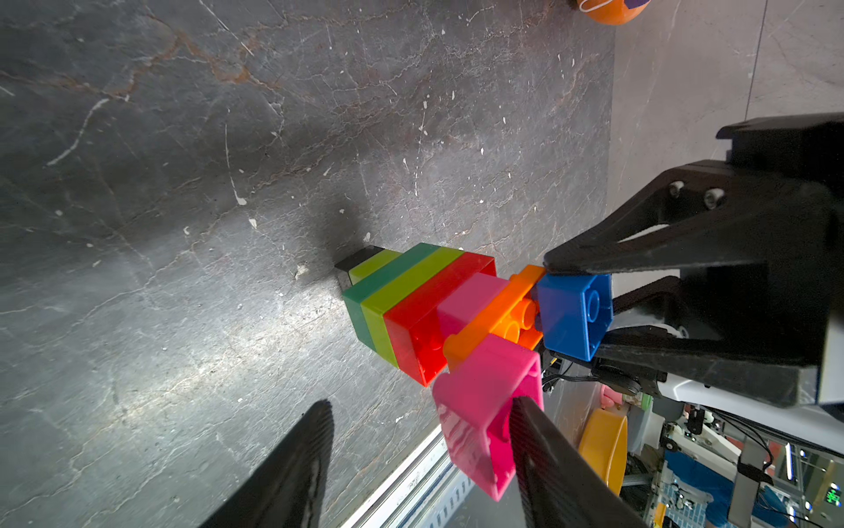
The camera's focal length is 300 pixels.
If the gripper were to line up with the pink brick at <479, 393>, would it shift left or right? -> Right
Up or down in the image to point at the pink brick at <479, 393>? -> Up
